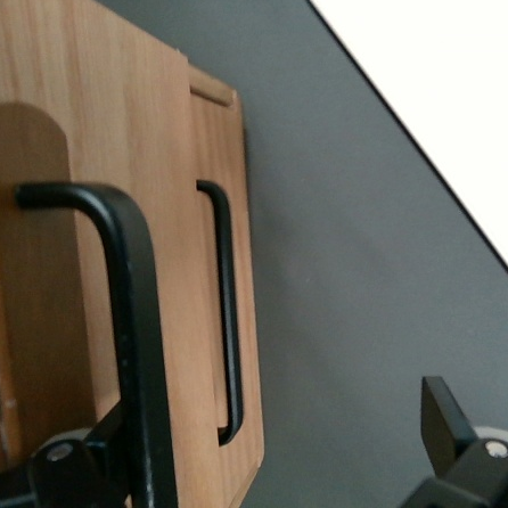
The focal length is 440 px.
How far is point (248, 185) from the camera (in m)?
0.395
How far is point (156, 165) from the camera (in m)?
0.204
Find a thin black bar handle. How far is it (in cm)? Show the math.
Position in the image: (220, 201)
Endpoints: (212, 182), (234, 437)
Apparent span = sqrt((234 - 212)^2 + (437 - 182)^2) = 256 px
True span ≈ 15.9 cm
Depth = focal length * true span / apparent span = 440 * 15.9 / 256 = 27.3 cm
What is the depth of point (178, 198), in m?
0.221
